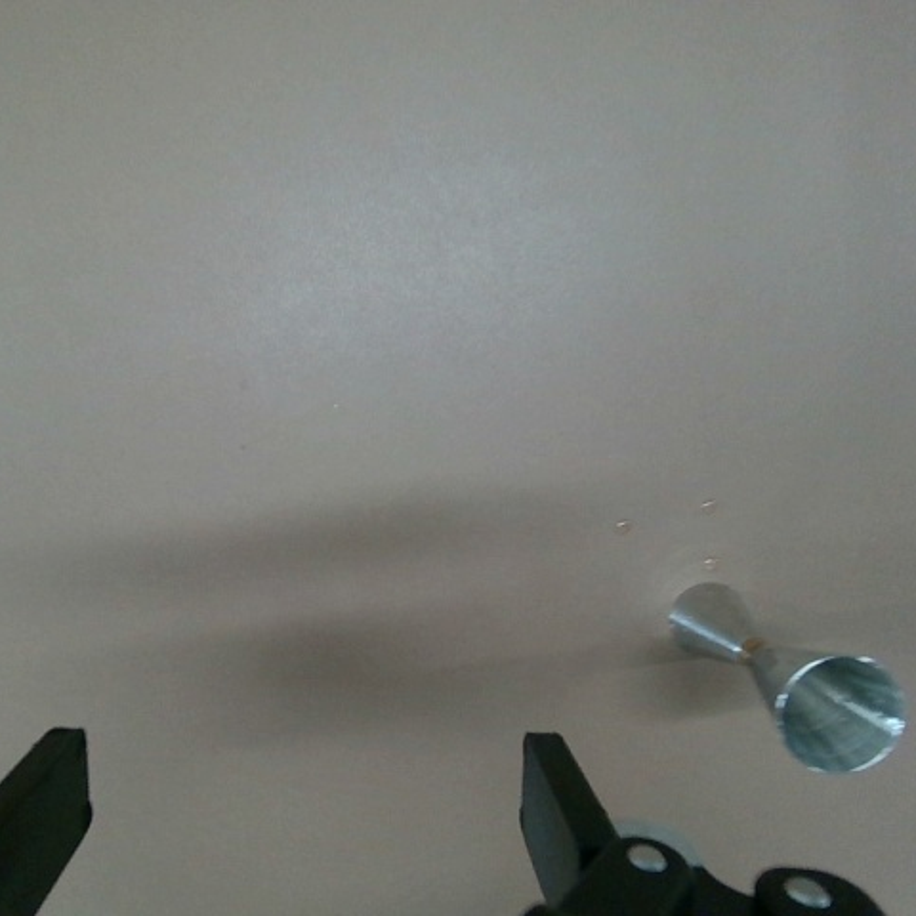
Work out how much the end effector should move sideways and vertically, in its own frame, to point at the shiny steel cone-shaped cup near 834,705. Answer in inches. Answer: It's 8.2 inches to the right and 1.9 inches down in the gripper's frame.
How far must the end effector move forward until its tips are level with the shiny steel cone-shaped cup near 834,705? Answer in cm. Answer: Approximately 13.4 centimetres.
